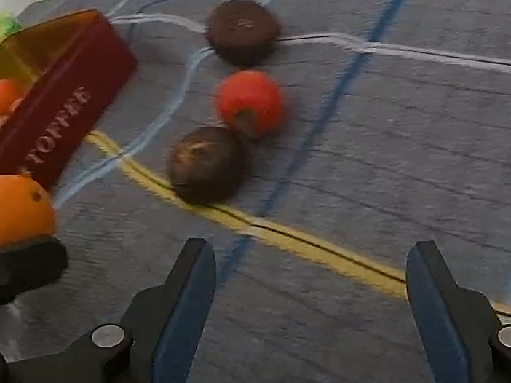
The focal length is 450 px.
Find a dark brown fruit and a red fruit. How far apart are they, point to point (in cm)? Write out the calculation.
Dark brown fruit: pixel (207, 160), depth ≈ 18.1 cm
Red fruit: pixel (247, 101), depth ≈ 19.1 cm
Gap across the image ≈ 2.9 cm
Depth gap = 19.1 - 18.1 = 1.0 cm
Total distance = √(gap across the image² + depth gap²) = √(2.9² + 1.0²) = 3.1 cm
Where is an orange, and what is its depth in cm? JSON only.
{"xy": [9, 210], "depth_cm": 12.4}
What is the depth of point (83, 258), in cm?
19.2
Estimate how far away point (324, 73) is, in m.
0.224
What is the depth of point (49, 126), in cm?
24.5
